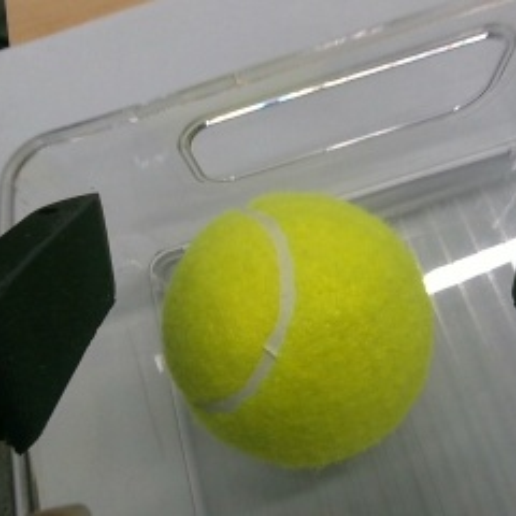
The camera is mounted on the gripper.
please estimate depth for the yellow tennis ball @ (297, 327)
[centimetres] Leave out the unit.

8.8

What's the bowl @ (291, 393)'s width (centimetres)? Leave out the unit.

not in this picture

